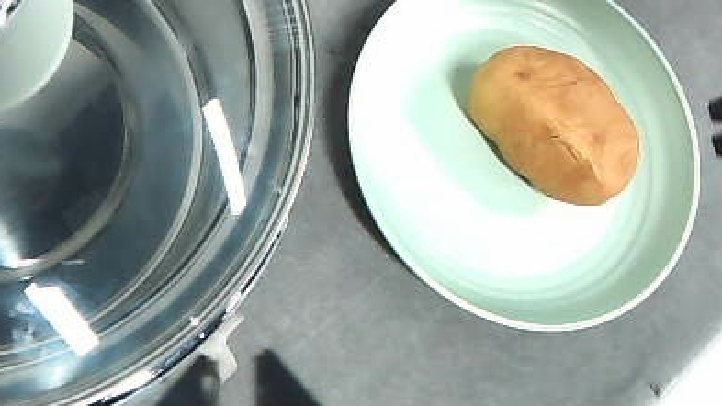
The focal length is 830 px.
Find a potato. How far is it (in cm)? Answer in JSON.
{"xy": [552, 116], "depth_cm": 42.7}
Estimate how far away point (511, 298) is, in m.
0.446
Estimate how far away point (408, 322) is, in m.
0.435
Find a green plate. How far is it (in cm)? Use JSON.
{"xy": [528, 259], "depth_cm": 45.7}
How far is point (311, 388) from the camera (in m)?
0.416
